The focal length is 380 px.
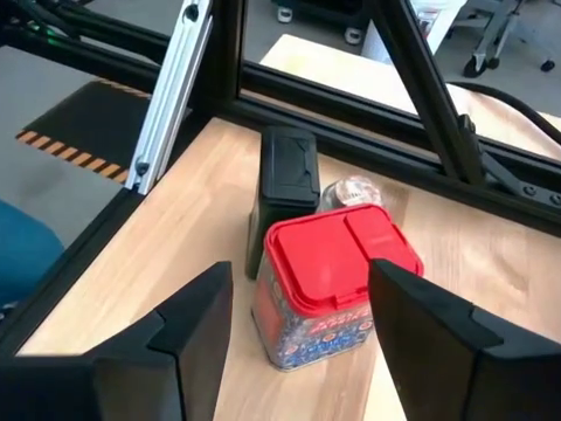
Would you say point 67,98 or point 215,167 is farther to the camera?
point 67,98

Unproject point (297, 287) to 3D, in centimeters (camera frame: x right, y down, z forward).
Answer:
(0.7, 3.2, 15.7)

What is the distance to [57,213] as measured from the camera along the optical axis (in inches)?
48.51

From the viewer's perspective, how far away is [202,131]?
0.33 metres

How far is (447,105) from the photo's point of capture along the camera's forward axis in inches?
10.60

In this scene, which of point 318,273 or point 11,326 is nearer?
point 318,273

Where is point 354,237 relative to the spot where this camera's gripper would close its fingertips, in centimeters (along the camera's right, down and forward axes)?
(2.9, -0.6, 6.7)

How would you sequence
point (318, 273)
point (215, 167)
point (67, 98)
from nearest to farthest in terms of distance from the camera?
point (318, 273) → point (215, 167) → point (67, 98)

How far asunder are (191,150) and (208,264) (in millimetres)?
112

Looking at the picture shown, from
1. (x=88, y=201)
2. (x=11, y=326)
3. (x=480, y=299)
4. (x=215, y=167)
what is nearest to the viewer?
(x=11, y=326)

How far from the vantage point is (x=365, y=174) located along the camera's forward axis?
1.064ft

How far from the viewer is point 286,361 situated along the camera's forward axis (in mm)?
201

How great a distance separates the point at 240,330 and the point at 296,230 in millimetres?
84

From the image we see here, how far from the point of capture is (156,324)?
67 mm

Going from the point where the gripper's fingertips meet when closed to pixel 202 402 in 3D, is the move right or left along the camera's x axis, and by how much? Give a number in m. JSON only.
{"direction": "left", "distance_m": 0.021}

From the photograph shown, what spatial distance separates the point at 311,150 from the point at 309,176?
0.02 meters

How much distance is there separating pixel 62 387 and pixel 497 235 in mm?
328

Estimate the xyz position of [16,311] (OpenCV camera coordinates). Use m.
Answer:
(-0.151, 0.058, 0.208)

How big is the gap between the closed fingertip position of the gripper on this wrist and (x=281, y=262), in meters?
0.06

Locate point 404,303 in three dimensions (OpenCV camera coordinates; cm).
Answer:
(2.7, 2.0, 8.2)

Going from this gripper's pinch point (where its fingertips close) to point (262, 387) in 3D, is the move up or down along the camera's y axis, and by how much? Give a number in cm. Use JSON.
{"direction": "down", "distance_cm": 7.7}

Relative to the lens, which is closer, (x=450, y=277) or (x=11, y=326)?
(x=11, y=326)

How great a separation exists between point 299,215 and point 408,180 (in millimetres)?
165

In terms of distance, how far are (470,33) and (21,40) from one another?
9.230ft

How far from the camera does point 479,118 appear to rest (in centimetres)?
40.5

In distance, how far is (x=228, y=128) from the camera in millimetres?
338

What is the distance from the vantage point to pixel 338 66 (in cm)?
43.5
